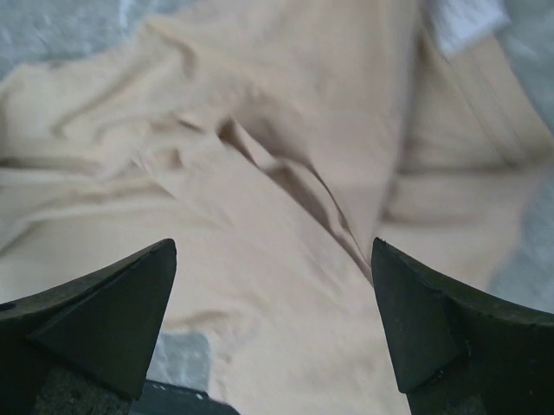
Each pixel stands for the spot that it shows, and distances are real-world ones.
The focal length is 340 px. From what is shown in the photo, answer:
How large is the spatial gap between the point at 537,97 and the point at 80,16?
314 millimetres

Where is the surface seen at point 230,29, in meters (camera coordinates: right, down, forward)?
(-0.035, -0.116, 0.223)

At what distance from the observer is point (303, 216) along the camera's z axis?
0.831 feet

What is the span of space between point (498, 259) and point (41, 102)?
379 mm

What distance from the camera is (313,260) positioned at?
26.3 centimetres

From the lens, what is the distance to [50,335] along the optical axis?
71mm

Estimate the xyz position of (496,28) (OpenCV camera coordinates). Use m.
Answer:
(0.111, -0.092, 0.175)

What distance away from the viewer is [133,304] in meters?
0.109

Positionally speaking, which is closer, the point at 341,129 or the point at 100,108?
the point at 341,129

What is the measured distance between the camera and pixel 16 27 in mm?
284

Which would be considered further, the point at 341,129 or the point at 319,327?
the point at 319,327

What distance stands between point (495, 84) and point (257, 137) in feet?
0.486

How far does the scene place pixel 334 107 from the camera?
21.8 cm

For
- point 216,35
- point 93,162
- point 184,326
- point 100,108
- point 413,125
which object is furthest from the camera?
point 184,326

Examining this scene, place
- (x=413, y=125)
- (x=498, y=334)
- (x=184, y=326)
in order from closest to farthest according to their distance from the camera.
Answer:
(x=498, y=334) → (x=413, y=125) → (x=184, y=326)

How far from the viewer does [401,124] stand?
0.208m

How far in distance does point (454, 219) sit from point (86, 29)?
0.303m

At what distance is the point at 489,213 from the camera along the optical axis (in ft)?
0.682

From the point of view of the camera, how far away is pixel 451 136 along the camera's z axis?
200mm

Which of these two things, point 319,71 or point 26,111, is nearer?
point 319,71

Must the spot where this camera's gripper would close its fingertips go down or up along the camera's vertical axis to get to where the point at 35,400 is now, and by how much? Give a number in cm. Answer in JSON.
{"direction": "down", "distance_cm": 2.2}

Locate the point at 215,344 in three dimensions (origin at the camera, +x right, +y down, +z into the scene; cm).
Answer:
(-6.8, 13.9, 33.9)

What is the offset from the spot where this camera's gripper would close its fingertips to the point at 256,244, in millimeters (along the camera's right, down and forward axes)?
(-17, 13, 127)

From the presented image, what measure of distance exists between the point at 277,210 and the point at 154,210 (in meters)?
0.118

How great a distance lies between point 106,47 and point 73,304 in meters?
0.247

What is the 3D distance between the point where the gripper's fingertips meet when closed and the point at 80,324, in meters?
0.082

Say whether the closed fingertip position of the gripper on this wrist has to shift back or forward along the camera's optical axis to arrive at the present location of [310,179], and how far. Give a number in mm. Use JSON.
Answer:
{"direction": "forward", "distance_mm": 92}
